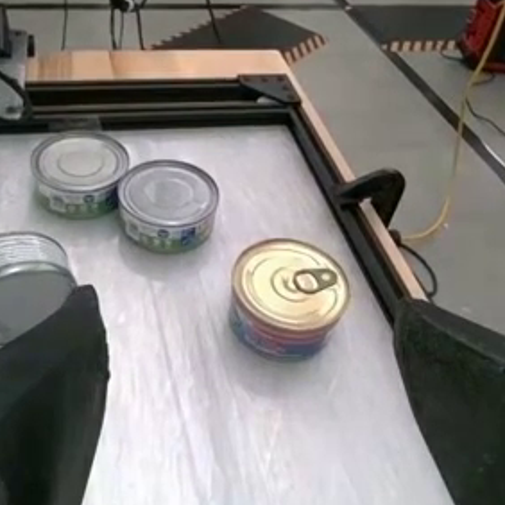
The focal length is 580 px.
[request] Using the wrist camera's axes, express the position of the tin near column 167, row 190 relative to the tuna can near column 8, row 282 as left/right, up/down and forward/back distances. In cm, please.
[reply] right 8.8 centimetres, up 6.3 centimetres, forward 14.5 centimetres
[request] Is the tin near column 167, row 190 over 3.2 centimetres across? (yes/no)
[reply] yes
